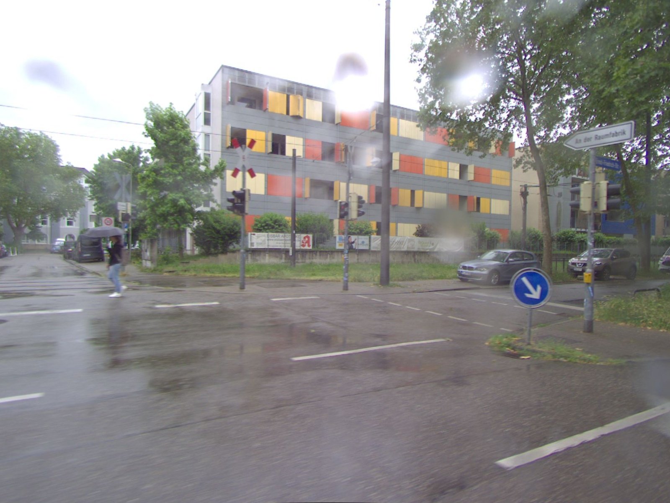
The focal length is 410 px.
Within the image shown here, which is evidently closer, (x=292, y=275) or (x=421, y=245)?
(x=292, y=275)

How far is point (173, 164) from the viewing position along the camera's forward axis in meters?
22.8

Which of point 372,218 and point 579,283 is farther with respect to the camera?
point 372,218

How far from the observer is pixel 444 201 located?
37195 mm

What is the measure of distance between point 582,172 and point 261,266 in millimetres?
15877

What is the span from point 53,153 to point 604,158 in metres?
83.4

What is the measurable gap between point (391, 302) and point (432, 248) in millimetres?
20220

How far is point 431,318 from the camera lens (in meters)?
7.76

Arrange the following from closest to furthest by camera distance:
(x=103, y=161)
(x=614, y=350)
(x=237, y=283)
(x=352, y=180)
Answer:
(x=614, y=350)
(x=237, y=283)
(x=352, y=180)
(x=103, y=161)

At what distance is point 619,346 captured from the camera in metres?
6.62

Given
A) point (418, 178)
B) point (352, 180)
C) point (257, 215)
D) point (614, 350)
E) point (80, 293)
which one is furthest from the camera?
point (418, 178)

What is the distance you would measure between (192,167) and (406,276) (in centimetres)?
1234

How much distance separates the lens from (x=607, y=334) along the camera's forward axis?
667 centimetres

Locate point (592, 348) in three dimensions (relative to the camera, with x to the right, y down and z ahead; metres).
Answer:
(4.21, 1.53, 6.76)

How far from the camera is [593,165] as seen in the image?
856cm

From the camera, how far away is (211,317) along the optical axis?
2289cm

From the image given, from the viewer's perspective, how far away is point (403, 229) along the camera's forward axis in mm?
34815

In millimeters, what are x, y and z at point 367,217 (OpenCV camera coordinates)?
(2559, -2625, 32870)

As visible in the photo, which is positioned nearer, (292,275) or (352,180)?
(292,275)

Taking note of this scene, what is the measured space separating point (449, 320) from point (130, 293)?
840cm

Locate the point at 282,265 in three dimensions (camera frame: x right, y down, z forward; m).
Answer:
(-2.83, 0.73, 22.21)

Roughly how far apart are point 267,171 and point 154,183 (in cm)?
821

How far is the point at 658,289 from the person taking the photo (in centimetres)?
1242
